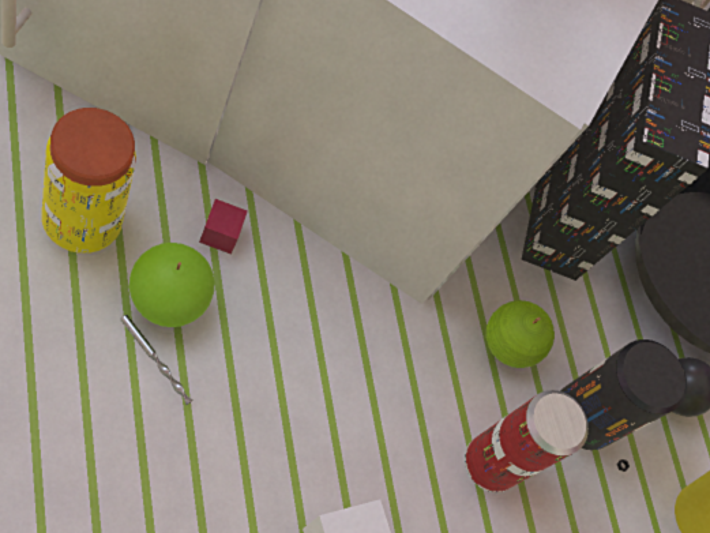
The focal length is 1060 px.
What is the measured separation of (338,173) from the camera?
89.6 centimetres

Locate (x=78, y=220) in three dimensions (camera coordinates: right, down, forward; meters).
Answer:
(-0.223, -0.037, 0.848)

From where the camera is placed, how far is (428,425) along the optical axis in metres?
0.937

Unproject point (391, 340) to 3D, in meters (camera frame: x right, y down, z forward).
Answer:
(0.034, 0.067, 0.962)

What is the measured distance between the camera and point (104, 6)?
33.33 inches

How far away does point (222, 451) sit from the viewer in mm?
872

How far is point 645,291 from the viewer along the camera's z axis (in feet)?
3.503

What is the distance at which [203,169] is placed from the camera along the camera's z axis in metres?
0.979

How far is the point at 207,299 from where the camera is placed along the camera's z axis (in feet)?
2.869

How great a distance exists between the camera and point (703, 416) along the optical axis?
102.8 cm

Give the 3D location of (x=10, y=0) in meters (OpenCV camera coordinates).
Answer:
(-0.272, -0.209, 0.830)

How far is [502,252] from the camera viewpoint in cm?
103.8
